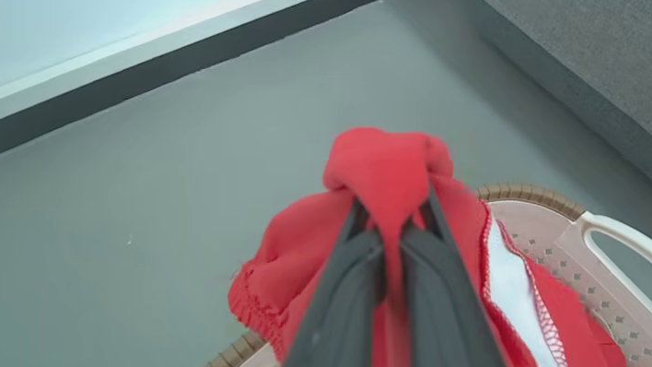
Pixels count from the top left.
What's the distance between the surface at [584, 169] and the dark skirting strip at [121, 75]?
Answer:
49.3 cm
Say the depth of the dark skirting strip at [121, 75].
Answer:
47.6 cm
What distance separates the surface at [203, 236] from the surface at [154, 255]?
Answer:
4.4 cm
what depth is the surface at [579, 245] at
Answer:
27.1 cm
Distance of the surface at [536, 113] from camera < 94 cm?
Answer:
yes
Where along the depth axis is the surface at [541, 35], counting from the camera?
Answer:
38.0 cm
What's the camera's distance to the surface at [154, 255]?
Answer:
41.6 cm
